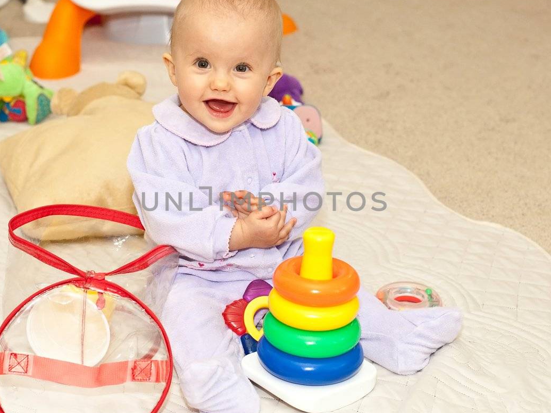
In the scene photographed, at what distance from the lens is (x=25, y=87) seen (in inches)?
66.0

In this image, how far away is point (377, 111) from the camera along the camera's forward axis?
1.85 metres

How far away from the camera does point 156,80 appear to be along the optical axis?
1894 mm

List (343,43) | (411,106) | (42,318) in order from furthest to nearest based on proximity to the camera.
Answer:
(343,43), (411,106), (42,318)

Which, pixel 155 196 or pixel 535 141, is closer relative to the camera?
pixel 155 196

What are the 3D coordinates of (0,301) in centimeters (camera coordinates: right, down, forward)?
(-38, 13, 118)

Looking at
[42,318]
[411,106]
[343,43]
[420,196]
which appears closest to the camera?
[42,318]

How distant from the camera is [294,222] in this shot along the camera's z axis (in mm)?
1114

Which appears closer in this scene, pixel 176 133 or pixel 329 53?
pixel 176 133

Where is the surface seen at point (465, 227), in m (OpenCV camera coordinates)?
(0.31, 0.03, 1.39)

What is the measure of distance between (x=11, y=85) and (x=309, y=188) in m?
0.79

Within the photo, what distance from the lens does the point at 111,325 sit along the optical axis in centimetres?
103

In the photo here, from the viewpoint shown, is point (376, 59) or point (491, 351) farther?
point (376, 59)

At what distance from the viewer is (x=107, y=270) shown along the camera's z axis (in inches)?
47.8

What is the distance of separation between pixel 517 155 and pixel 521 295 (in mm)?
519

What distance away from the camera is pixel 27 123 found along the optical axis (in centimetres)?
172

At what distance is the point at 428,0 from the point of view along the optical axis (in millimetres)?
2539

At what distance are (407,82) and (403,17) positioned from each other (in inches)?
18.7

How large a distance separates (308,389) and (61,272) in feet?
1.08

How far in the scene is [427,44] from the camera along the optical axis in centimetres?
223

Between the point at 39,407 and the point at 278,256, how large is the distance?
354 mm

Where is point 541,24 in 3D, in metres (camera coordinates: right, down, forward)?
(0.72, -0.50, 2.36)

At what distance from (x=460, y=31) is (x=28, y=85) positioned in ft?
3.90
